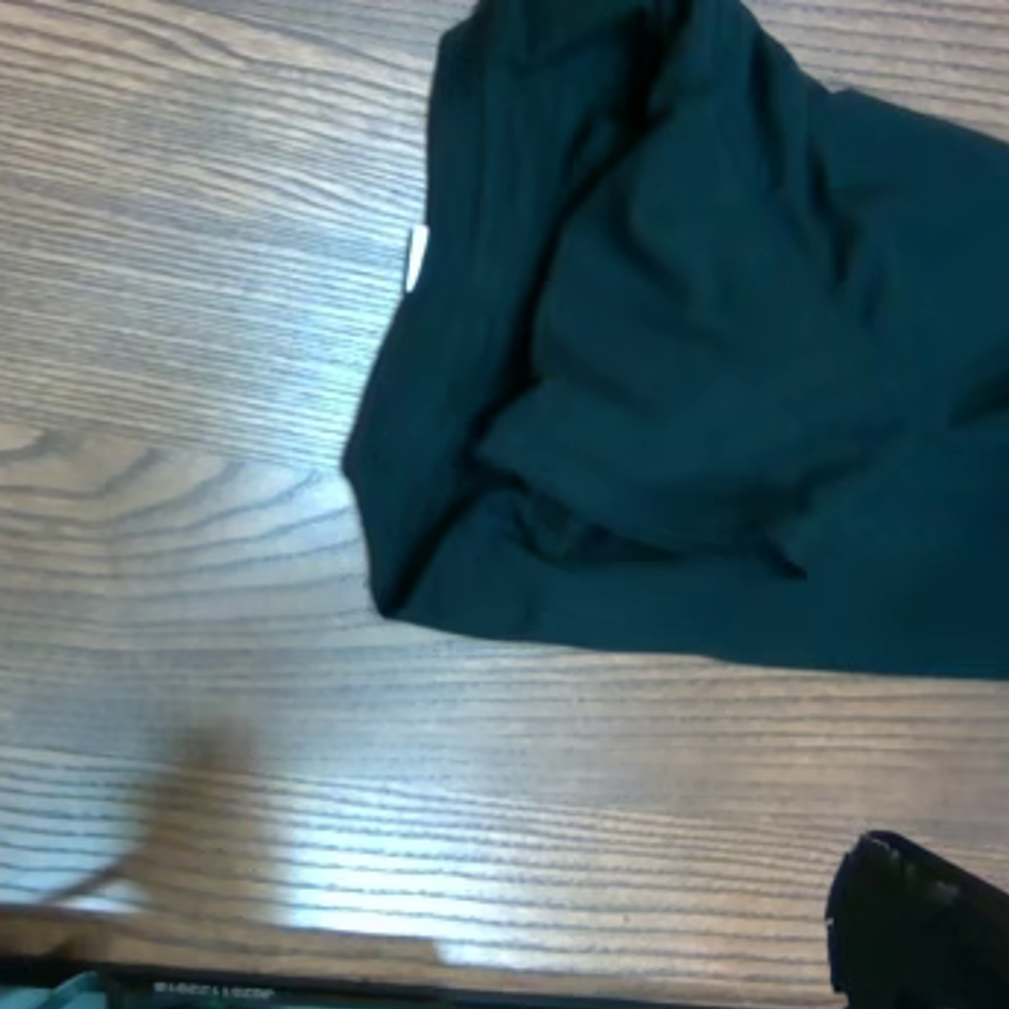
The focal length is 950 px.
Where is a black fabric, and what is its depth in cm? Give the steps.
Position in the image: (843, 393)
Edges: (825, 668), (877, 100)
Size in the image = √((877 − 825)² + (668 − 100)²) = 570 px
Actual size ≈ 23.3 cm
Distance from the camera = focal length × actual size / size in the image = 950 × 23.3 / 570 = 38.8 cm
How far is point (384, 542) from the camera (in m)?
0.375
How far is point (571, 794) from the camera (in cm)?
40.1
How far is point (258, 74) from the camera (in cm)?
35.5
